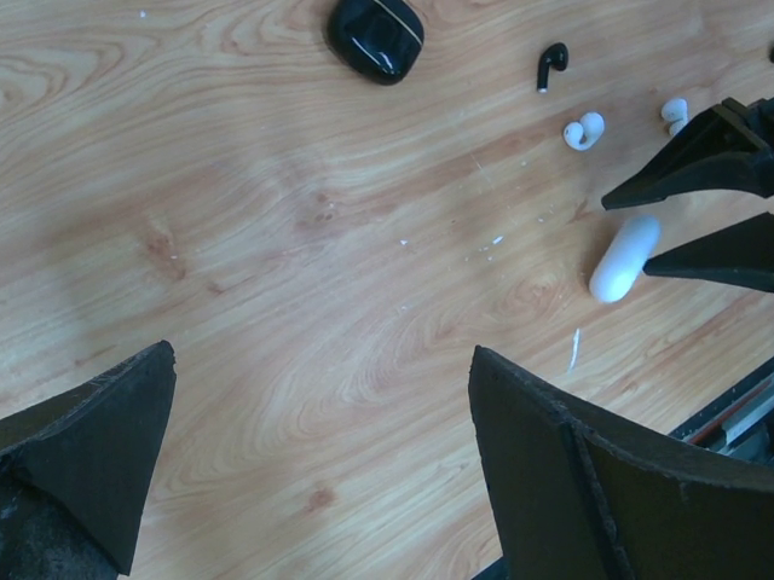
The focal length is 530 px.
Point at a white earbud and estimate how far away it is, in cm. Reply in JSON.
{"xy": [584, 132], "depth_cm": 35.5}
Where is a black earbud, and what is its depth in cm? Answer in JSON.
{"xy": [555, 54], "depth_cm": 33.8}
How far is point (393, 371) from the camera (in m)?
0.324
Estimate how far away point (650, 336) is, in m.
0.404
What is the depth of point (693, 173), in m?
0.284
